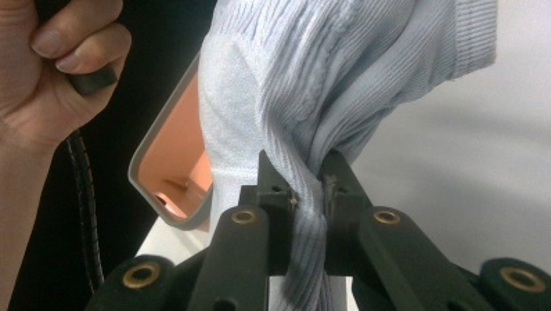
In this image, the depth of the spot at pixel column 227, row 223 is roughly 2.7 in.
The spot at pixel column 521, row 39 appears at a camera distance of 9.7 in.
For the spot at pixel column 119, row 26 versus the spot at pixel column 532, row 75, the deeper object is the spot at pixel column 532, row 75.
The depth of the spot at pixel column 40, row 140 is 6.4 in.
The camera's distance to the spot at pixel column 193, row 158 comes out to 17.4 in.
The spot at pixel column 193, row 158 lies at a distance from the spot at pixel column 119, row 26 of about 11.5 in.
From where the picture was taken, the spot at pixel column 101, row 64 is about 6.2 in away.
